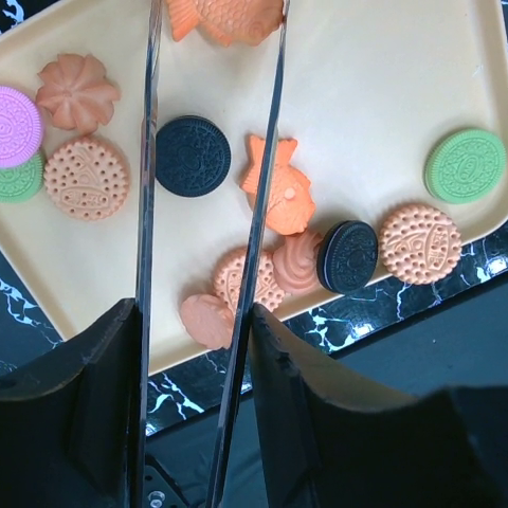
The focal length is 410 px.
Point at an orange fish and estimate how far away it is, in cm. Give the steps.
Location: (248, 21)
Endpoints: (171, 23), (279, 23)
Span in the image = 279 − 171 = 108 px
Actual span ≈ 5.5 cm
Distance = focal length × actual span ÷ span in the image = 410 × 5.5 ÷ 108 = 20.9 cm
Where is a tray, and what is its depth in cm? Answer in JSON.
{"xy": [386, 76], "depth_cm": 23.1}
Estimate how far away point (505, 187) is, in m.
0.252
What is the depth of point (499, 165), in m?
0.243
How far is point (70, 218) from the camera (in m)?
0.257
